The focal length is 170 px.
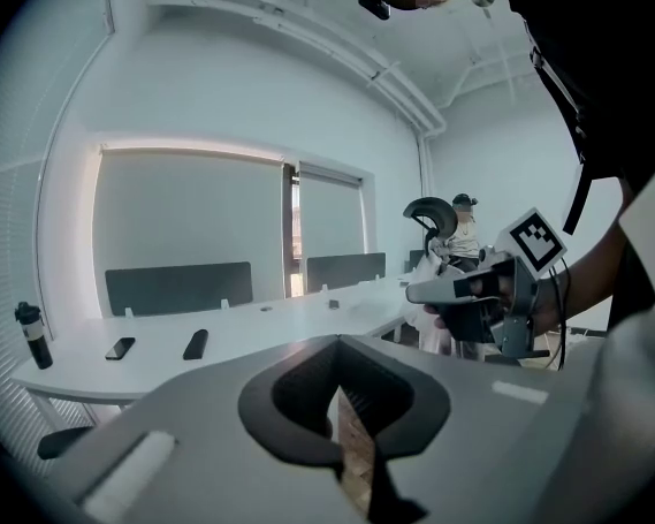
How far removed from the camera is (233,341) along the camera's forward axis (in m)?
0.581

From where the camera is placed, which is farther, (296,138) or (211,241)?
(296,138)

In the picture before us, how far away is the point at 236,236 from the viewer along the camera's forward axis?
1.073 m

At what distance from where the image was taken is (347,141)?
138.7 cm

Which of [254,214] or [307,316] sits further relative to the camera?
[254,214]

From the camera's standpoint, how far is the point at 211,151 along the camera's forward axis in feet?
3.017

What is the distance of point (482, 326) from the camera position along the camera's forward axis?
0.151 m

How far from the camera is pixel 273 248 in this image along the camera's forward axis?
4.005ft

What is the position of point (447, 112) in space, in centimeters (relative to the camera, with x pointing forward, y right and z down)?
(185.1, 189.4, -241.5)

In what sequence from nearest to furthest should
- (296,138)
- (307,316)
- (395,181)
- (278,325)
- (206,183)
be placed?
(278,325), (307,316), (206,183), (296,138), (395,181)

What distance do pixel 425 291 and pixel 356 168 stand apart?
5.214 feet

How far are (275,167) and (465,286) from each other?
4.530ft

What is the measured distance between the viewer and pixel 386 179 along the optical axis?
67.54 inches

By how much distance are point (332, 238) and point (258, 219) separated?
664 mm

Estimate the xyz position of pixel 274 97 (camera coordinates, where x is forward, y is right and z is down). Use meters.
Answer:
(0.979, -0.427, -1.234)

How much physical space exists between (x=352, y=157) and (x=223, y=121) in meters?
1.086

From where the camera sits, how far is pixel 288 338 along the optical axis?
0.626 metres

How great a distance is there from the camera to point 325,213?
1.497 meters

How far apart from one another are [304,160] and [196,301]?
124.9cm

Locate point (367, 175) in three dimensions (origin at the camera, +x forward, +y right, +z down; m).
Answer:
(1.623, 0.405, -0.887)

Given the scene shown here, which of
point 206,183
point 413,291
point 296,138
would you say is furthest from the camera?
point 296,138

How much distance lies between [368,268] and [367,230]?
0.470 metres

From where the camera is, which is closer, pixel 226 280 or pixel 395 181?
pixel 226 280
